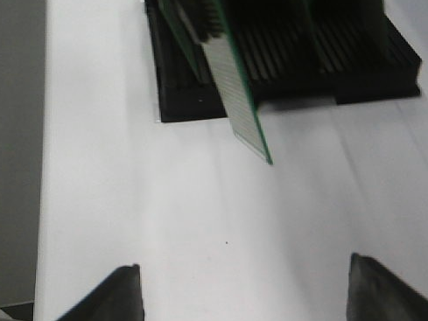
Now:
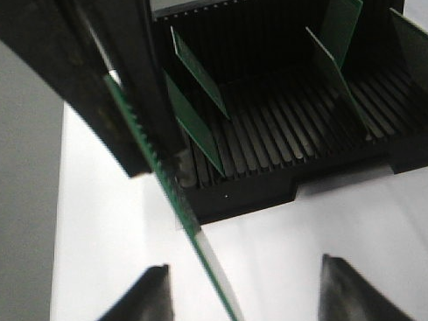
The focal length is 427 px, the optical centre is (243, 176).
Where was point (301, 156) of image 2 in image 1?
[266, 77]
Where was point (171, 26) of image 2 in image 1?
out of view
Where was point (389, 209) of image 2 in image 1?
[327, 130]
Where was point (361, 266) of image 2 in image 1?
[299, 169]
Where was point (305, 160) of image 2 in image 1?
[269, 81]
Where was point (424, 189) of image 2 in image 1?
[356, 119]
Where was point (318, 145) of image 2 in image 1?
[280, 70]
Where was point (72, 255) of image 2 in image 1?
[60, 132]
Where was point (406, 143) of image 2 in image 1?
[350, 80]
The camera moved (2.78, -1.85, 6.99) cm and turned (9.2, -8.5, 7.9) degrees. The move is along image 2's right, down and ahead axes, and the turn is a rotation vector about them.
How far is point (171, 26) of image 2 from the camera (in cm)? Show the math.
Same point in image 1: out of view, so can't triangulate
Estimated depth ≈ 39.7 cm
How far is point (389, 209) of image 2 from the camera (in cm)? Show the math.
Same point in image 1: (327, 130)
Lens distortion: small
Corrected for the turn = (327, 130) rotated by (-9.2, 8.5, -7.9) degrees = (392, 182)
Shift in y = 182 − 209 = -27 px
Pixels from centre = 182 − 176 = 6 px
Depth = (focal length × move down − pixels from centre × move ahead) / shift = (427 × (-1.85) − 6 × 6.99) / (-27) = (-789.95 − 41.94) / (-27) = -831.89 / (-27) = 30.8 cm
